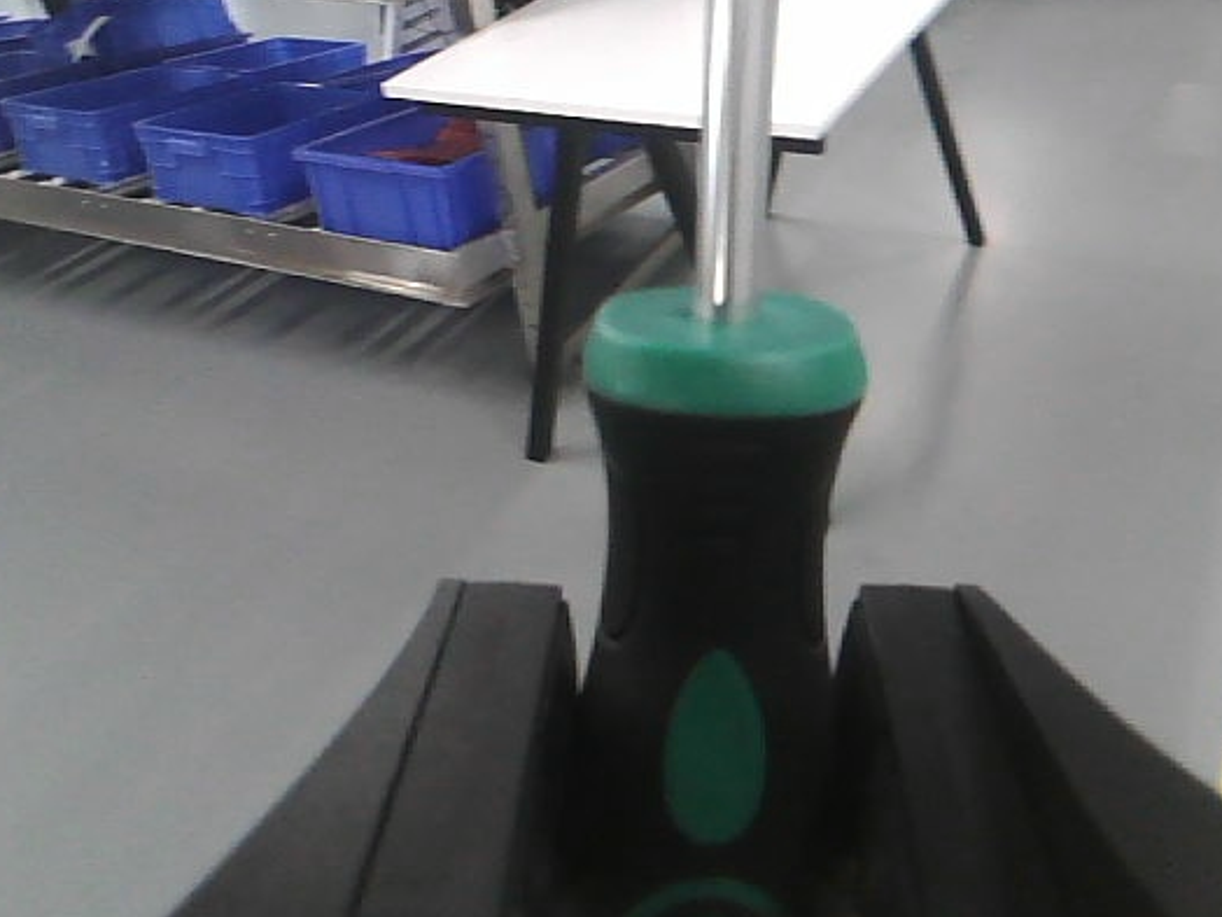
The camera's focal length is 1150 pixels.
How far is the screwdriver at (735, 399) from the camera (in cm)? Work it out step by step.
Real size: about 2.4 cm
Edges: (592, 396), (858, 402)
Size in the image = sqrt((858 - 592)^2 + (402 - 396)^2) = 266 px
Depth = focal length * real size / size in the image = 1150 * 2.4 / 266 = 10.4 cm
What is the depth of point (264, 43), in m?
3.125
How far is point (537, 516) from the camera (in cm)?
190.4
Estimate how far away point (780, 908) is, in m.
0.085
